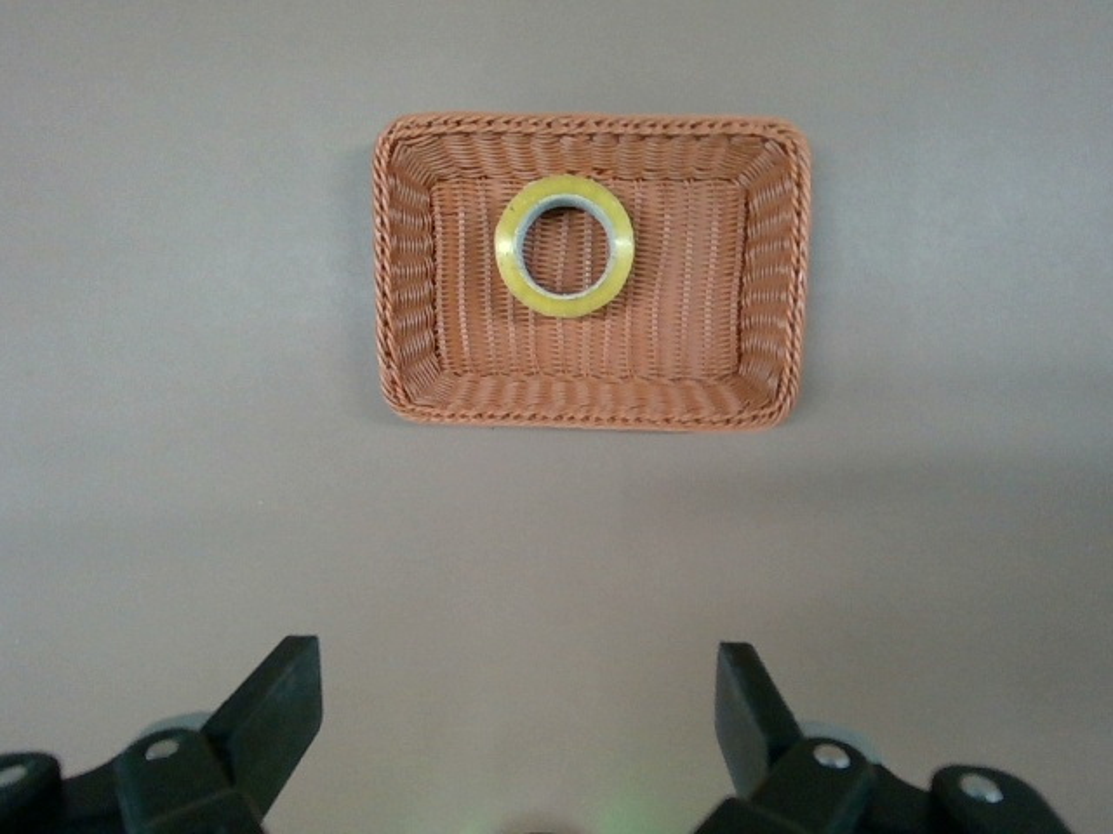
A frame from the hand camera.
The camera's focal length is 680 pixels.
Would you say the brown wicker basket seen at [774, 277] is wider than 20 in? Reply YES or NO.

NO

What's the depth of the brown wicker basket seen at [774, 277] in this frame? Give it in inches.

The depth is 21.8 in.

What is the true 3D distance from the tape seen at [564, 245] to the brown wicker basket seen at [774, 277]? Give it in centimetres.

18.1 cm

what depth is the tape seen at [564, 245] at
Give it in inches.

The tape seen at [564, 245] sits about 23.4 in away.

